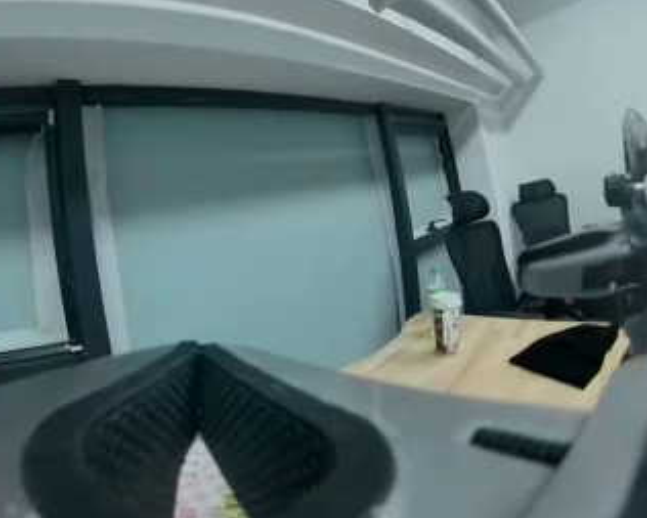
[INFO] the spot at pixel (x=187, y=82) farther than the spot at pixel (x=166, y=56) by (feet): 0.7
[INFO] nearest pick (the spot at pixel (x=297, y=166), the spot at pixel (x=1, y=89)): spot at pixel (x=1, y=89)
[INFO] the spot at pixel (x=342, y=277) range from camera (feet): 5.3
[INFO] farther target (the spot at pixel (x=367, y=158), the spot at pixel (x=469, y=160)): spot at pixel (x=469, y=160)
